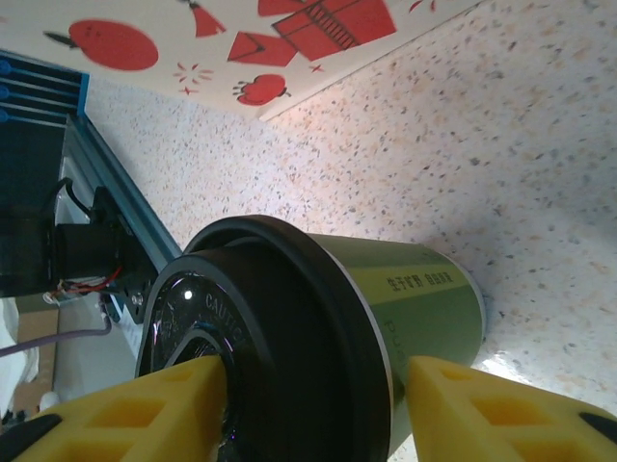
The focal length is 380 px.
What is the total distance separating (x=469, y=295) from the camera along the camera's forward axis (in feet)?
0.481

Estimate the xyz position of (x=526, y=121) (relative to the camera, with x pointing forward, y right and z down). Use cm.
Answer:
(15.1, 8.8, -4.6)

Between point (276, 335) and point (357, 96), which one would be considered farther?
point (357, 96)

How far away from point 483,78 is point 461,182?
4.5cm

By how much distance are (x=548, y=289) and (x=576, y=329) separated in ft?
0.056

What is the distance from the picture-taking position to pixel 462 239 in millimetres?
170

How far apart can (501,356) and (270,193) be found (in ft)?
0.559

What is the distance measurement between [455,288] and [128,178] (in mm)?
417

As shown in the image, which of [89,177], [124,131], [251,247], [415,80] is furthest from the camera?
[89,177]

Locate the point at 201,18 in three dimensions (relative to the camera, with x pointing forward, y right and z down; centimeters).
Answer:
(15.0, -4.4, -8.7)

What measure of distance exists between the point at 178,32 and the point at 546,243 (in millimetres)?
172

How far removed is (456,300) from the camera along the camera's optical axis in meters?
0.134

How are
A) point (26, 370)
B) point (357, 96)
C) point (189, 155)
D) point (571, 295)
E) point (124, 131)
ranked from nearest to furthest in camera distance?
point (571, 295) < point (357, 96) < point (189, 155) < point (124, 131) < point (26, 370)

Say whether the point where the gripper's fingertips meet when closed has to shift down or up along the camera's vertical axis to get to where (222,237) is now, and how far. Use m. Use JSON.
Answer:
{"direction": "up", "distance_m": 0.034}

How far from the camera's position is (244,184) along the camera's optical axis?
283 millimetres

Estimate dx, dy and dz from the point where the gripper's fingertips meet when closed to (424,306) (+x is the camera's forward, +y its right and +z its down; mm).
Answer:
(21, 33, -13)

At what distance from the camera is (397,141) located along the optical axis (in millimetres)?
192

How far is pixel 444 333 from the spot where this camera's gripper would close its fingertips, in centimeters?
4.9

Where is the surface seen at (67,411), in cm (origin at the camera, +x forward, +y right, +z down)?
(6.4, -4.2, 3.1)

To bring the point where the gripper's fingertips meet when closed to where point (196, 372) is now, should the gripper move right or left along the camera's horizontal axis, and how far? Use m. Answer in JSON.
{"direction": "left", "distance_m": 0.025}

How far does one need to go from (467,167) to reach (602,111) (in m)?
0.051

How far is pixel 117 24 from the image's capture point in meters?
0.148

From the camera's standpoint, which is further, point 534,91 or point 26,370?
point 26,370

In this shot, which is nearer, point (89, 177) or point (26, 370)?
point (89, 177)

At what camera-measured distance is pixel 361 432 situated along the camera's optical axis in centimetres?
7.6

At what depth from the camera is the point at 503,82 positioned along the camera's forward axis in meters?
0.157

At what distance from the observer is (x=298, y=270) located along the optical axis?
89mm
